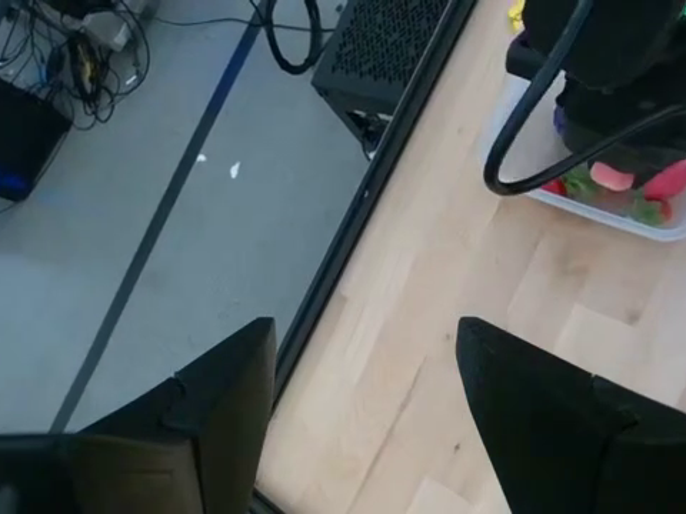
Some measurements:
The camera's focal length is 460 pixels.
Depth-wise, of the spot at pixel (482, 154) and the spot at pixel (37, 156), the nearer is the spot at pixel (482, 154).
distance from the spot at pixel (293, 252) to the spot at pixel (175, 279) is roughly 1.6 feet
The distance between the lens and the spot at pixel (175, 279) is 5.5 feet.
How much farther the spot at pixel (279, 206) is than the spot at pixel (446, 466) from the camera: 3.8 feet.
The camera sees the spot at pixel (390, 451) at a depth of 1.4 feet.
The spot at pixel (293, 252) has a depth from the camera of 4.9 feet.
